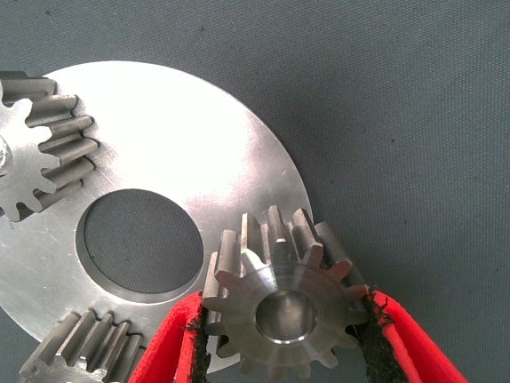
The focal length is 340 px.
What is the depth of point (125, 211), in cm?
13.6
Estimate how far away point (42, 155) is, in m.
0.093
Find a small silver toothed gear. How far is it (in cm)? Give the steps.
Location: (282, 307)
Endpoints: (203, 293), (366, 293)
Apparent span = 366 - 203 = 163 px
Real span ≈ 4.0 cm
Depth = focal length × real span / apparent span = 340 × 4.0 / 163 = 8.3 cm
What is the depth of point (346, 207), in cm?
13.6
